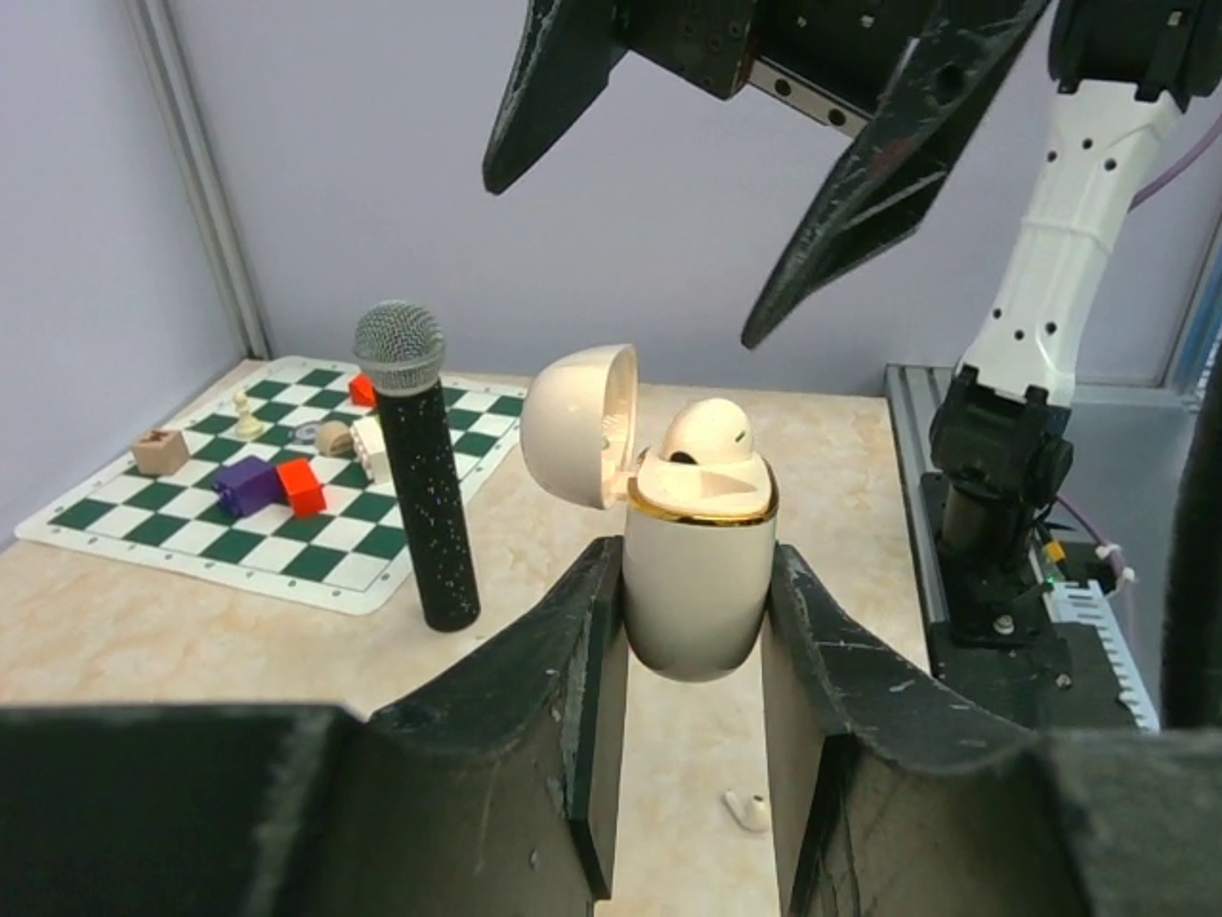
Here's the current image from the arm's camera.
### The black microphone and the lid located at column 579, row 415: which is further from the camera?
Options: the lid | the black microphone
the black microphone

